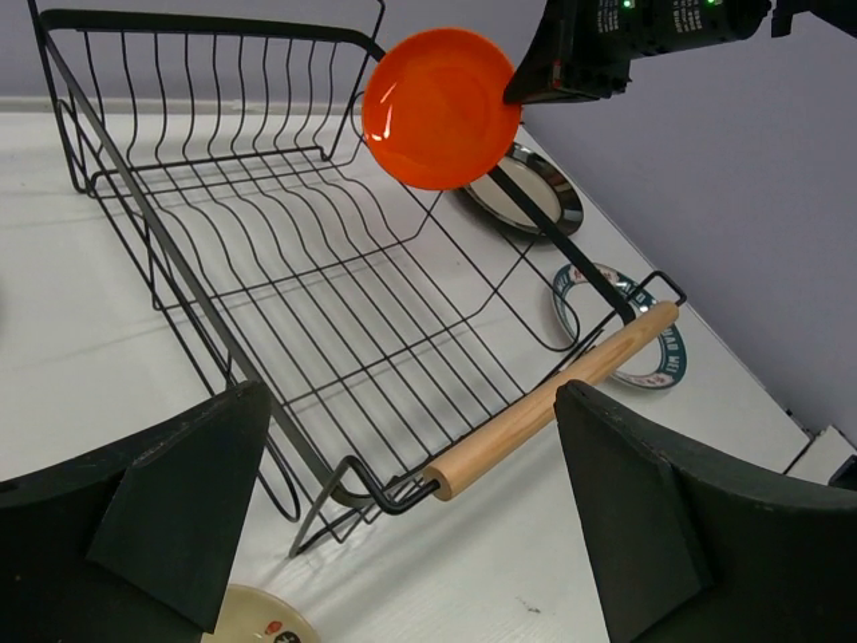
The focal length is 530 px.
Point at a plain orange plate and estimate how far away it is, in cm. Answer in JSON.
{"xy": [438, 123], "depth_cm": 49.0}
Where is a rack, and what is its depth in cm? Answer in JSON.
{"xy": [335, 284], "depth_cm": 53.5}
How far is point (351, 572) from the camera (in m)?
0.375
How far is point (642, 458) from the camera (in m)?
0.091
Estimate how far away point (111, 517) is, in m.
0.077
